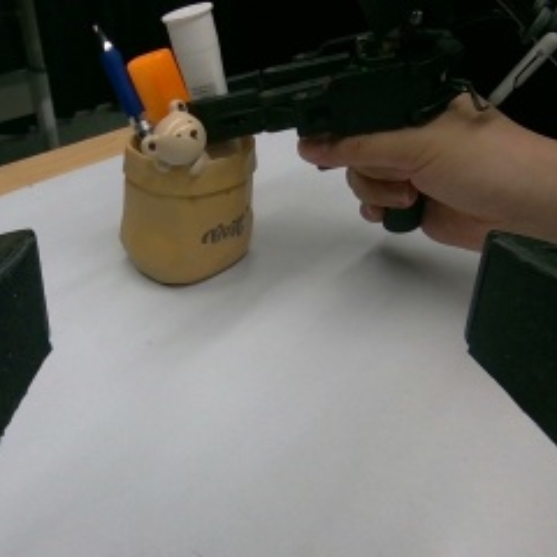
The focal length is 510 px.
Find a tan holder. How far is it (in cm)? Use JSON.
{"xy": [189, 219], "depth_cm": 28.3}
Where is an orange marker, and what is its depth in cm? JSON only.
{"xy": [154, 70], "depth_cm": 27.5}
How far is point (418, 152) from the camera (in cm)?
24.9
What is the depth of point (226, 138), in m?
0.27
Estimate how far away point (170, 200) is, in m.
0.28
